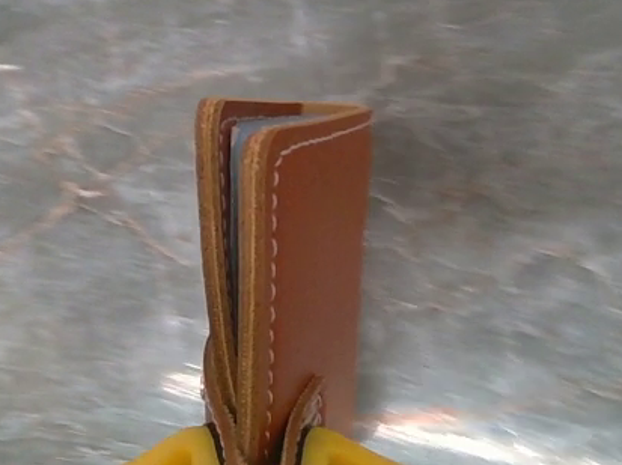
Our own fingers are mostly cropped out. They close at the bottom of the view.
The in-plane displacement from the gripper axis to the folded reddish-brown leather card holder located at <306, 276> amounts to 0.6 cm right and 2.7 cm up.
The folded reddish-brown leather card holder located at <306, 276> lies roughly 3.0 cm from the fingertips.
